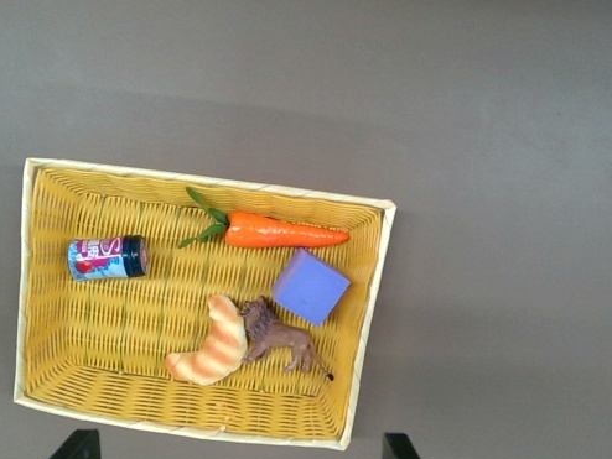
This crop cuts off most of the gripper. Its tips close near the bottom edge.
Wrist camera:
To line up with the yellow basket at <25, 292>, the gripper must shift left.
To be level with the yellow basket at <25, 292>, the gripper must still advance 0.359 meters.
